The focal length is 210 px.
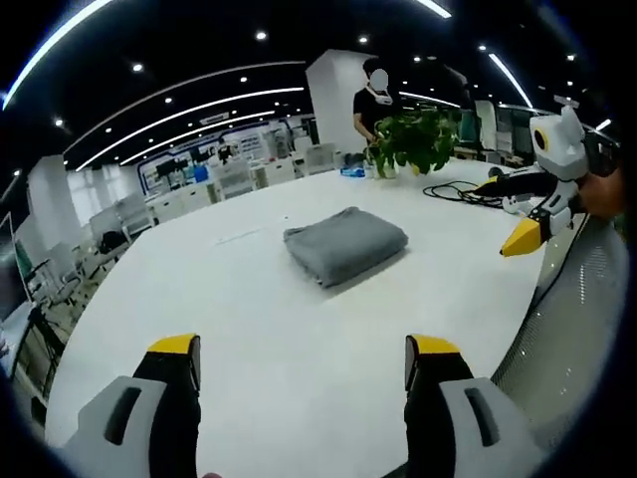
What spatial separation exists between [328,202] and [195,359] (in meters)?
0.645

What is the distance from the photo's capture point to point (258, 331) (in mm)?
254

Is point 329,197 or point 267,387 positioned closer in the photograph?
point 267,387

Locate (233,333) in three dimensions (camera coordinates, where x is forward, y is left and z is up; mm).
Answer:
(254, 106, -122)

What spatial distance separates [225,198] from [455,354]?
2.817m

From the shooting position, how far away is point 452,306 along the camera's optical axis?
0.740ft

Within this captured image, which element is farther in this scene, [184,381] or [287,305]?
[287,305]

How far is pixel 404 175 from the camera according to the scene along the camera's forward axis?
917 mm

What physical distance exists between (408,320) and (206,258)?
17.79 inches

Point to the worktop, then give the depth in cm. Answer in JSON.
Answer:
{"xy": [299, 330], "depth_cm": 24.8}

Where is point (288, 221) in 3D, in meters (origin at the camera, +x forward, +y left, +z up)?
(0.589, 0.066, 0.060)

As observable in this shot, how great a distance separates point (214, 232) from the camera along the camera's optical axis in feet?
2.061

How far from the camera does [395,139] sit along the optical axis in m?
0.667

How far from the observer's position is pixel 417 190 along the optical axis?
0.680 metres

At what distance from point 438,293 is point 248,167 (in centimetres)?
272.8

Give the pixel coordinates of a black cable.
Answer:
(453, 190)

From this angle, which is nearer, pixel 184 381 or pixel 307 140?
pixel 184 381

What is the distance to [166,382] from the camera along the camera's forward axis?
0.178ft

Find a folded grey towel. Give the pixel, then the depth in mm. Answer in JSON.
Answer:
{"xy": [344, 246], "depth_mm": 339}

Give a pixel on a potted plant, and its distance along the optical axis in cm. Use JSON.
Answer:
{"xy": [410, 139], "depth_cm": 63.4}

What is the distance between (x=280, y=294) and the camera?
31.7 centimetres
